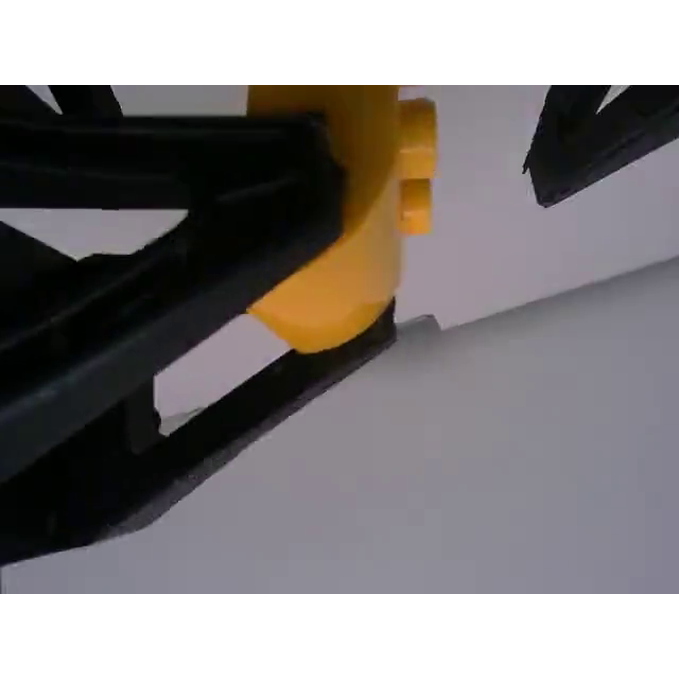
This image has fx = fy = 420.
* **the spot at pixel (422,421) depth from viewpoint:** 426 millimeters
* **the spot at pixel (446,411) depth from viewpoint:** 420 millimeters
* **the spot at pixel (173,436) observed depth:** 83 millimeters
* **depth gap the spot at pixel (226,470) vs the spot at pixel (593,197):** 187 millimeters
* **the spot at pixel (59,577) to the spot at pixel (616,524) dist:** 658 millimeters
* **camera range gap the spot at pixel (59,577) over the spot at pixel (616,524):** 262 millimeters
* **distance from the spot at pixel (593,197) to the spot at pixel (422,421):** 251 millimeters
